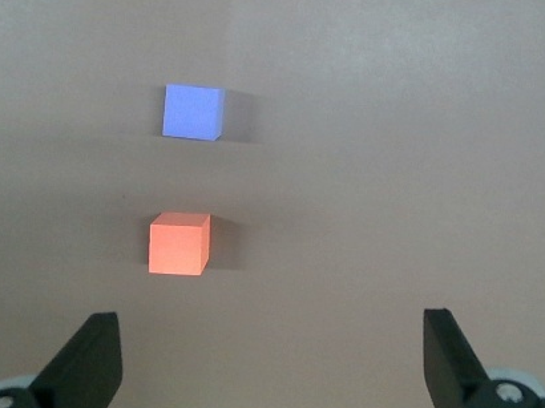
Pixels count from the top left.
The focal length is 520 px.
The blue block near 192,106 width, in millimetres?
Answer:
Roughly 66 mm.
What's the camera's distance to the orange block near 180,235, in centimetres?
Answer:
Roughly 61.5 cm.
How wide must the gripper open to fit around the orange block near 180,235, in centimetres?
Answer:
Roughly 6.9 cm.
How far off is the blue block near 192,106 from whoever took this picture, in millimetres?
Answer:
Roughly 596 mm.
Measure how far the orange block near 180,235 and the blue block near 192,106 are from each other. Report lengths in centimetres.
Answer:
Roughly 15.6 cm.
